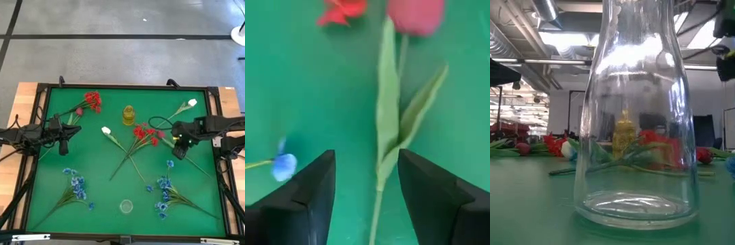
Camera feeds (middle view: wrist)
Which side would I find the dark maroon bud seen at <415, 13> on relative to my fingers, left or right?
right

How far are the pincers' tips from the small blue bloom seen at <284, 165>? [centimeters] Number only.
10.1

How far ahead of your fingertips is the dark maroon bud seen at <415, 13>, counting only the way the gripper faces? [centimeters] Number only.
7.9

